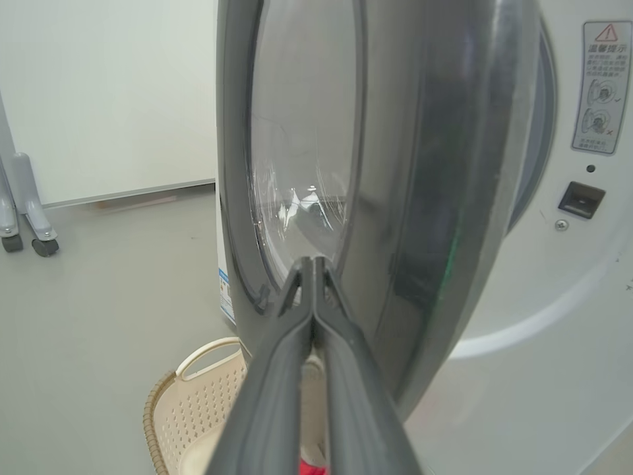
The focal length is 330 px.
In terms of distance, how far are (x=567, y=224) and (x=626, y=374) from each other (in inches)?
4.79

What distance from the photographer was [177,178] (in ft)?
3.644

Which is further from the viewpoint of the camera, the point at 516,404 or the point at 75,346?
the point at 75,346

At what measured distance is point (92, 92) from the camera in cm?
90.9

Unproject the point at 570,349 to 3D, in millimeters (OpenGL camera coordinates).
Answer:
(207, -92, -263)

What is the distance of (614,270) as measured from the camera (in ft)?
0.767

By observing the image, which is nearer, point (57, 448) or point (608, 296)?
point (608, 296)

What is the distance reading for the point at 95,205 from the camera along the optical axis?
1008mm

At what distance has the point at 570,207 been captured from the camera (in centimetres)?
25.7

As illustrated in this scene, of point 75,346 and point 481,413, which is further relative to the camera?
point 75,346

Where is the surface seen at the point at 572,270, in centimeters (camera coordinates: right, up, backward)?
(20.0, -2.6, -25.8)

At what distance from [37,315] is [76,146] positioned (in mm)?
483

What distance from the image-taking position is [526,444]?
305 millimetres

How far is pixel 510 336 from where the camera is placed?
0.294 metres

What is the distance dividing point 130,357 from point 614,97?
83.4 centimetres

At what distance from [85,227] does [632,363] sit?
4.096 feet

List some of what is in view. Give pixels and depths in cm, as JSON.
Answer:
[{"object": "washer", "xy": [604, 296], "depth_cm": 24.1}]

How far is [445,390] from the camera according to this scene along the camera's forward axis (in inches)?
13.80
